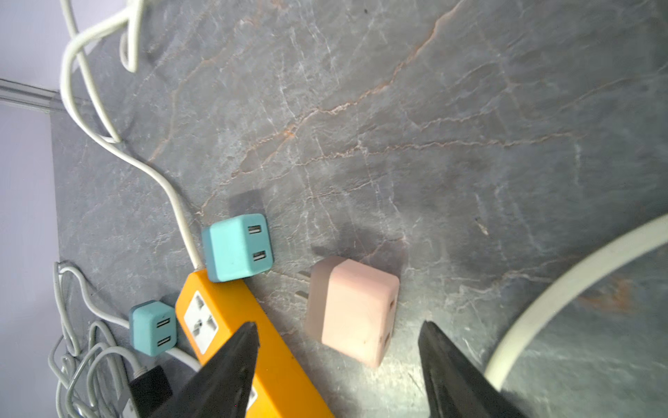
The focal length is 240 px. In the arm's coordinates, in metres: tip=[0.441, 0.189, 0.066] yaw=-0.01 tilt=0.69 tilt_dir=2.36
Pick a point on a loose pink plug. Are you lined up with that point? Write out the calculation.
Loose pink plug: at (354, 311)
Going straight down, the gripper lands at: (360, 310)
Offset right in the image ~ -0.003 m
Offset up in the image ~ -0.001 m
Image right, in the arm's axes = (cos(yaw), sin(yaw)) = (cos(-0.01), sin(-0.01)) = (1.000, -0.010)
Image up, in the arm's axes = (-sin(yaw), cos(yaw)) = (0.010, 1.000)
Move = offset right * image right + offset up * image up = -0.003 * (1.000, -0.010) + (-0.001) * (0.010, 1.000) = (-0.003, -0.001) m
Goal = tip + move = (0.441, 0.189) + (-0.003, -0.001) = (0.438, 0.188) m
Length of the move = sqrt((-0.003)**2 + (-0.001)**2) = 0.003 m
Lined up (within 0.02 m)? 0.003 < 0.02, so yes
